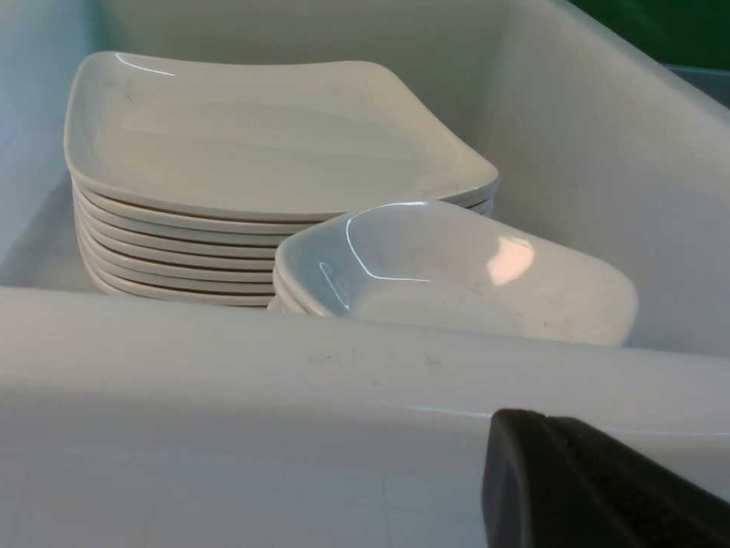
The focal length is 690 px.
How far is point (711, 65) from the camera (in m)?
0.584
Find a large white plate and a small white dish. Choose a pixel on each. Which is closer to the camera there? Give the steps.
Large white plate: at (278, 143), depth ≈ 45.2 cm
Small white dish: at (417, 263), depth ≈ 29.6 cm
Compare the depths: 29.6 < 45.2
Answer: small white dish
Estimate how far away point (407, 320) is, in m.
0.275
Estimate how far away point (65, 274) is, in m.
0.403
